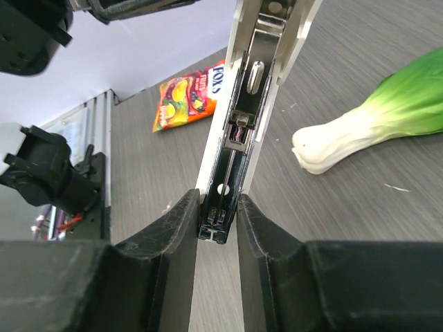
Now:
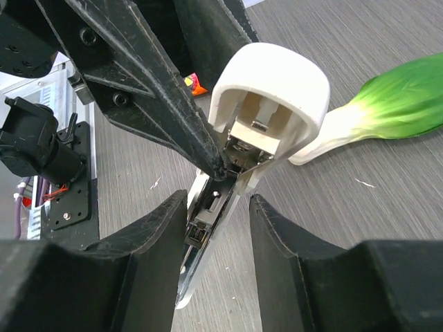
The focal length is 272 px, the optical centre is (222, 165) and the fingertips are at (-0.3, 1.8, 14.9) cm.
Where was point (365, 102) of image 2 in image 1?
[383, 98]
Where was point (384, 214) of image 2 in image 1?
[426, 221]
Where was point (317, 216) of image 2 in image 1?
[344, 229]
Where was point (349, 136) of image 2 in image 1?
[370, 136]
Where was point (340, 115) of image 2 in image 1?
[357, 115]
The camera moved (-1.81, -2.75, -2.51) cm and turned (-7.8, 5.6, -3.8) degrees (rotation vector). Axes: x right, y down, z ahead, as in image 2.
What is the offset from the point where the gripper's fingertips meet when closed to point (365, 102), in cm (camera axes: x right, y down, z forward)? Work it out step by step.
In image 1: (383, 98)
Lens distortion: small
Corrected for the turn = (383, 98) rotated by (7.8, -5.6, 3.8) degrees = (360, 72)
Shift in y = 72 - 102 = -30 px
Pixels from centre = 72 - 165 = -93 px
Depth = (focal length * move down - pixels from centre * move ahead) / shift = (272 * (-2.75) - (-93) * (-2.51)) / (-30) = (-748 - 233.43) / (-30) = -981.43 / (-30) = 32.7 cm
Right of the camera ~ 17.4 cm
Down from the camera ~ -7.7 cm
From the fingertips = (right, down, depth) - fingertips = (17.4, -7.7, 32.7) - (-0.3, 1.8, 14.9) = (17.7, -9.5, 17.8) cm
Between the fingers? no
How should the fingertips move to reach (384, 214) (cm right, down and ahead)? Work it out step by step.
In image 1: (426, 221)
Lens distortion: small
Corrected for the turn = (426, 221) rotated by (7.8, -5.6, 3.8) degrees = (381, 192)
Shift in y = 192 - 214 = -22 px
Pixels from centre = 192 - 165 = 27 px
Depth = (focal length * move down - pixels from centre * move ahead) / shift = (272 * (-2.75) - 27 * (-2.51)) / (-22) = (-748 - (-67.77)) / (-22) = -680.23 / (-22) = 30.9 cm
Right of the camera ~ 18.6 cm
Down from the camera ~ 5.6 cm
From the fingertips = (right, down, depth) - fingertips = (18.6, 5.6, 30.9) - (-0.3, 1.8, 14.9) = (18.9, 3.8, 16.0) cm
Between the fingers? no
